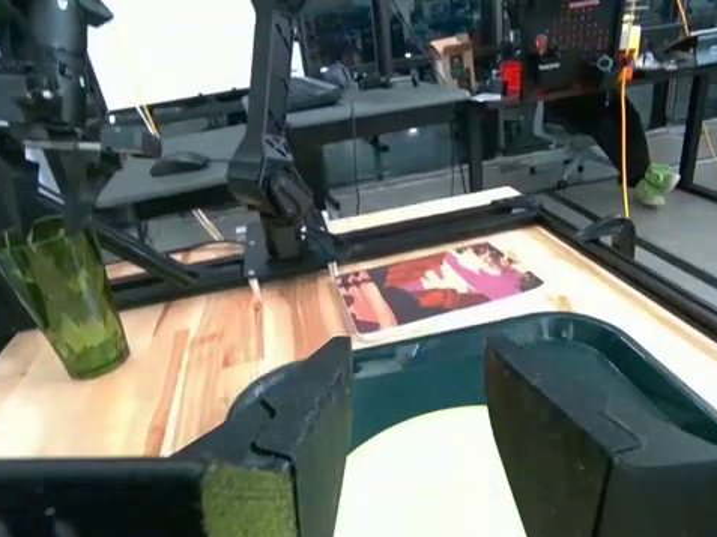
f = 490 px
The z-distance from the camera to the green cup at (48, 262) is 45.0 cm.
Lengthwise, the green cup at (48, 262) comes in at around 16.4 cm.
